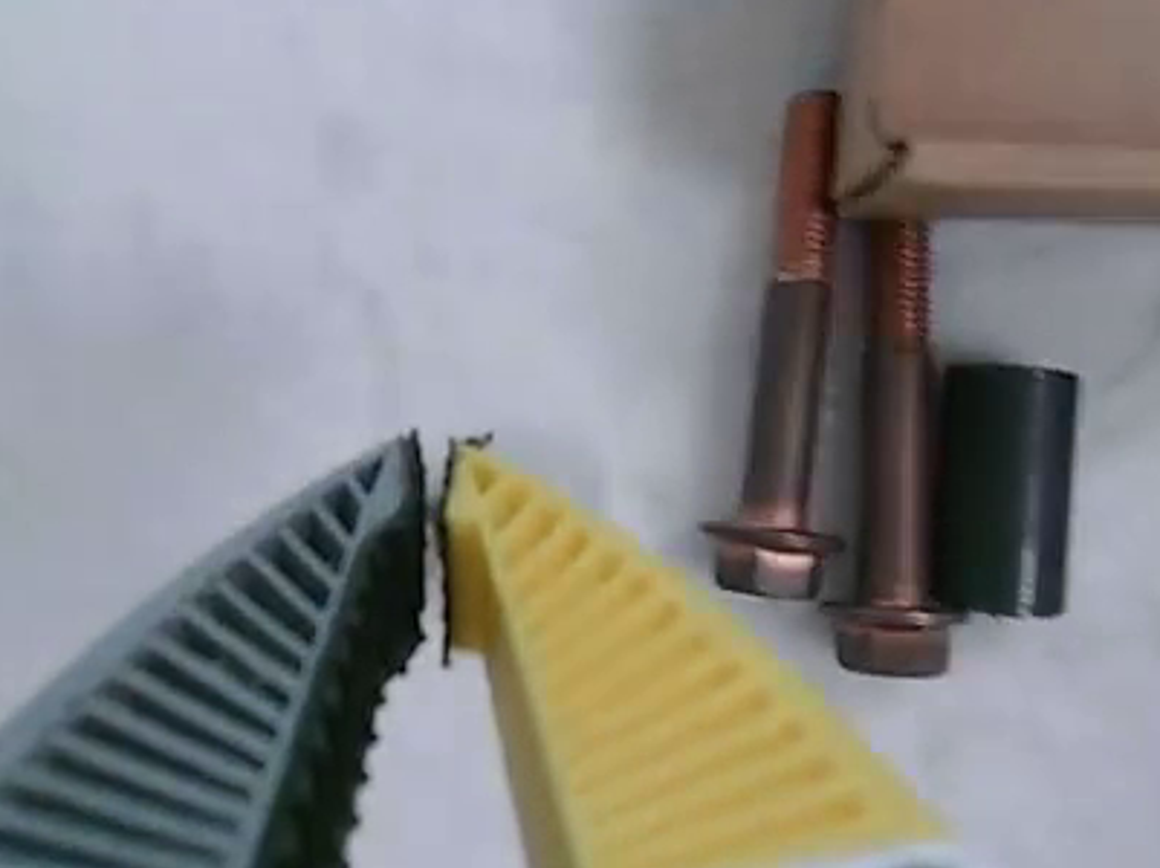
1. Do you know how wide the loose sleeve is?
Approximately 1.8 cm
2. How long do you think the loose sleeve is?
Approximately 3.4 cm
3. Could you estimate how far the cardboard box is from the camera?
Approximately 15.6 cm
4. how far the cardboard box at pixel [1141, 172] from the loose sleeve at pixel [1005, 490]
Approximately 5.0 cm
